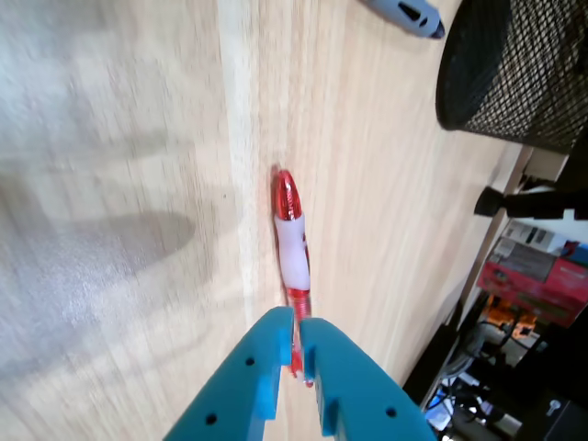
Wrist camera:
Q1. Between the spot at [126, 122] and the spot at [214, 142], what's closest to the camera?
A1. the spot at [126, 122]

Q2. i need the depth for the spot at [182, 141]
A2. 10.7 cm

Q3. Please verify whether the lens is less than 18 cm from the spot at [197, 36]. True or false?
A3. true

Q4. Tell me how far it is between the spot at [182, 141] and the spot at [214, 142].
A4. 1.2 cm

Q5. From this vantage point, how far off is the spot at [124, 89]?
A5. 8.9 cm

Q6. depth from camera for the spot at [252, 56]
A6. 11.1 cm

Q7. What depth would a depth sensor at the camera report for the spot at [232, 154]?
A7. 12.2 cm

